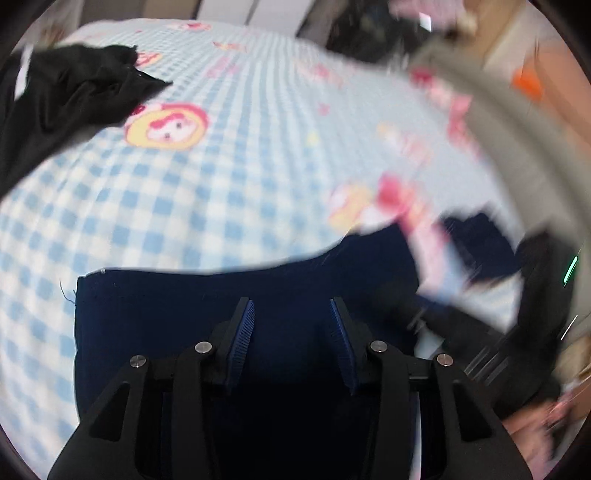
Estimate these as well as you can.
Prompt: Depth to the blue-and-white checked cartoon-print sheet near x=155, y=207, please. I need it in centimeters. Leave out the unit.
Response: 14.0

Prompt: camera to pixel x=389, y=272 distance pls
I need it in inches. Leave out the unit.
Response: 6.5

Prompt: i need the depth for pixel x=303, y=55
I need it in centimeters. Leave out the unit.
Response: 61.1

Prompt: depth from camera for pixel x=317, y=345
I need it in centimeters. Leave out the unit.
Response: 12.6

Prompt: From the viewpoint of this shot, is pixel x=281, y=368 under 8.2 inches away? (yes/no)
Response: Yes.

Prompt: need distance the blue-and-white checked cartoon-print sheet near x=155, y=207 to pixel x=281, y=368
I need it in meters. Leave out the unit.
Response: 0.135

